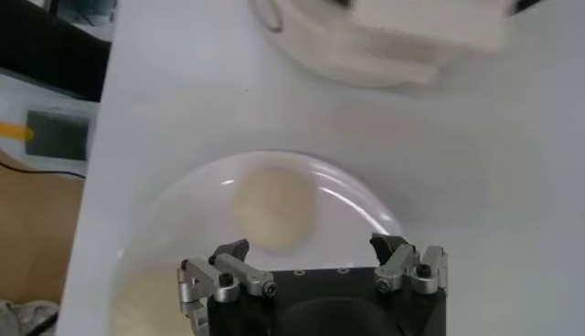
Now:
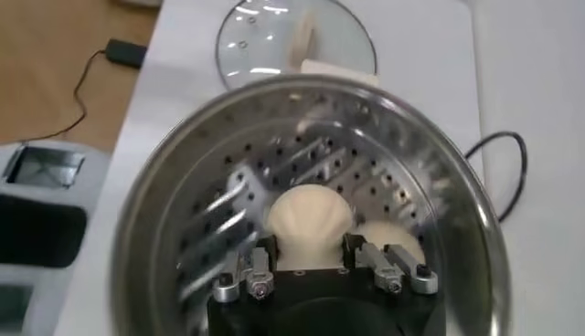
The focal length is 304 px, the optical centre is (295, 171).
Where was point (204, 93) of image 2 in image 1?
out of view
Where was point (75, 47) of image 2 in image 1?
out of view
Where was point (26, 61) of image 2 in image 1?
out of view
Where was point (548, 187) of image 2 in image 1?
out of view
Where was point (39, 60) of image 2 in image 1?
out of view
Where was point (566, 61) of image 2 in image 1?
out of view
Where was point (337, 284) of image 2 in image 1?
on the gripper
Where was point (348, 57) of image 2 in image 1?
out of view
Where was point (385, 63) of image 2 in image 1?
out of view
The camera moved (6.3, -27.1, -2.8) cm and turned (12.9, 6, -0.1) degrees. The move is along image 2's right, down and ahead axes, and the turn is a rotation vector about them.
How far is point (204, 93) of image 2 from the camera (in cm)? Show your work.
Same point in image 1: out of view, so can't triangulate
Depth: about 48.9 cm
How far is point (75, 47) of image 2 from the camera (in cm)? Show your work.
Same point in image 1: out of view, so can't triangulate
Depth: about 131.6 cm
